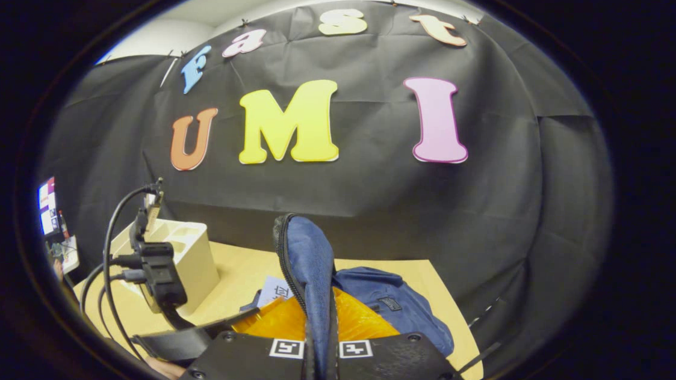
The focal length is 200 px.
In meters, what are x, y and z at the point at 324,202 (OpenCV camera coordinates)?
(-0.040, 0.042, 0.578)

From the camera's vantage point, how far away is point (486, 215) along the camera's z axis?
481 millimetres

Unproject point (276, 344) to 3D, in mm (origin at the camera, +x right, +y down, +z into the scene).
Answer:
(-24, 70, 54)

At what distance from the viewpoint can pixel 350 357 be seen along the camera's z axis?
1.87 inches

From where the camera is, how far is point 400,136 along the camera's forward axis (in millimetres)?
513

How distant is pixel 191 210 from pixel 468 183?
102.9cm

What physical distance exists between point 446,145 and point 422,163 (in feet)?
0.315

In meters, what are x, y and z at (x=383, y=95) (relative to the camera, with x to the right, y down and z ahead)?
(0.141, -0.326, 0.522)

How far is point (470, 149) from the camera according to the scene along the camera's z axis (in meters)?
0.468

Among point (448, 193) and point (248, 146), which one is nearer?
point (448, 193)

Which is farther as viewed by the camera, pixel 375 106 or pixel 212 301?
pixel 375 106

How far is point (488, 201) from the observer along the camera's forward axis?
1.559 ft

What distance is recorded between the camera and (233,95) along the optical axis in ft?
1.993

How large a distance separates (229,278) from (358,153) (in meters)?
0.558

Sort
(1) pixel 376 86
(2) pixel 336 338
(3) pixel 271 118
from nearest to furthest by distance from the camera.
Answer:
(2) pixel 336 338, (1) pixel 376 86, (3) pixel 271 118

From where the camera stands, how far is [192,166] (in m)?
0.669

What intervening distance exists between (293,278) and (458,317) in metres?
0.468

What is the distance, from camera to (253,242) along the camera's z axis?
649 mm

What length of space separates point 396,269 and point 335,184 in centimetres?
34.6

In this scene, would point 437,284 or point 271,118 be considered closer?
point 437,284

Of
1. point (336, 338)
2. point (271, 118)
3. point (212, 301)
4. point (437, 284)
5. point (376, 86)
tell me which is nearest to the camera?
point (336, 338)

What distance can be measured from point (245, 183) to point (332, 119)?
0.372m

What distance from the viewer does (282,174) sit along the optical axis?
601mm
